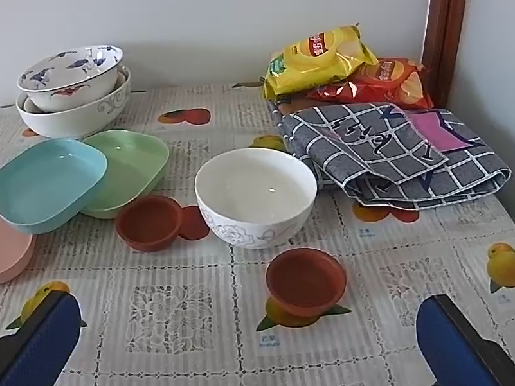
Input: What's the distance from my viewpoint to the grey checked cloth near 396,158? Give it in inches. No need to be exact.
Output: ~19 in
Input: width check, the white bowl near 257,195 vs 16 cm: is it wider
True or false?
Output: False
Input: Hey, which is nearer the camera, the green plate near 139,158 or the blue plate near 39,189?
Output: The blue plate
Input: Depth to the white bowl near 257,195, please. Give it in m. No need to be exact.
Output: ~0.43 m
